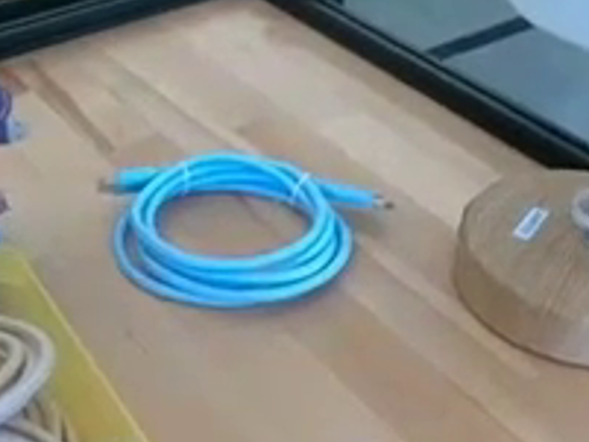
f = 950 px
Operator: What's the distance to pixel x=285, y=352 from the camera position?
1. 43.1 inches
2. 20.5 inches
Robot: 2.
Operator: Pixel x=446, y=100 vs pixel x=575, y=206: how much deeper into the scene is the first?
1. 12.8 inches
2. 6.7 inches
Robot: 2.
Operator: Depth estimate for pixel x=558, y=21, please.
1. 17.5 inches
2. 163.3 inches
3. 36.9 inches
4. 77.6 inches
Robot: 1.
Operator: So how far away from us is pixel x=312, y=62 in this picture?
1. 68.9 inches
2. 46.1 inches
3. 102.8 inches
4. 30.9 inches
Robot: 4.
